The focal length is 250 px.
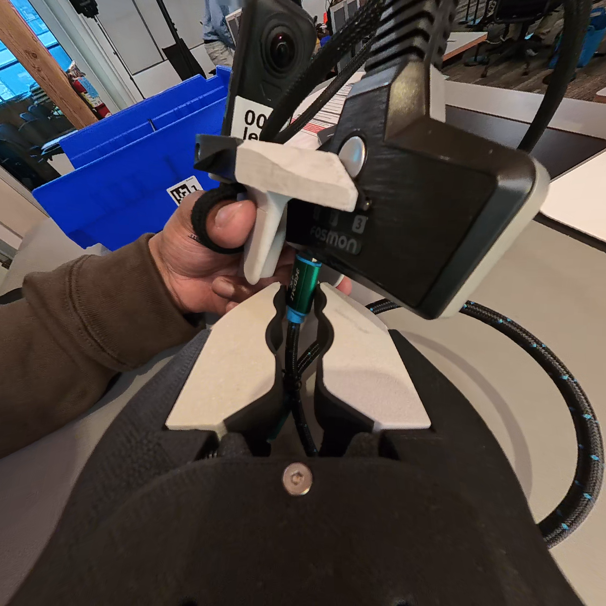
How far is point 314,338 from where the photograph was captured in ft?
0.651

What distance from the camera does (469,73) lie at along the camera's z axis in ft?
9.704

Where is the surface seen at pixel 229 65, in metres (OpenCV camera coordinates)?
(-0.623, -2.017, 2.159)

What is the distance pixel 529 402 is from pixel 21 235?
12.848ft

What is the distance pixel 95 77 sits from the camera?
442.7 centimetres

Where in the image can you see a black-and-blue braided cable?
(292,347)

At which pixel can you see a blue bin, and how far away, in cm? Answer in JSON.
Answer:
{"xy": [131, 164], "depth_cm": 28.5}

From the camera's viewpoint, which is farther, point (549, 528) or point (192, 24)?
point (192, 24)

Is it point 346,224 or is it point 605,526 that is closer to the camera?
point 346,224

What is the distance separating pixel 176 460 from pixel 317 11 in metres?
5.286

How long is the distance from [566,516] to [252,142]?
0.181 meters

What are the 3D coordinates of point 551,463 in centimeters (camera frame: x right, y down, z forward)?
(12.2, 7.8, 12.4)

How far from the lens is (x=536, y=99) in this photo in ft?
1.022

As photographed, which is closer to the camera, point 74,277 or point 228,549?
point 228,549

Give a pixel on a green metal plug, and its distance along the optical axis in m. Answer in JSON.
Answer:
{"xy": [303, 283], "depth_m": 0.120}

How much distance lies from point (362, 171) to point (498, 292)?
0.532 ft

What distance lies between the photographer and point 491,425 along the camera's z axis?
0.455 feet

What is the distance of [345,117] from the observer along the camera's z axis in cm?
8.7

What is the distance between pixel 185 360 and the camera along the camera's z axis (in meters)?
0.082

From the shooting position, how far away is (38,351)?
0.608 ft

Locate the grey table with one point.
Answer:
(491,328)
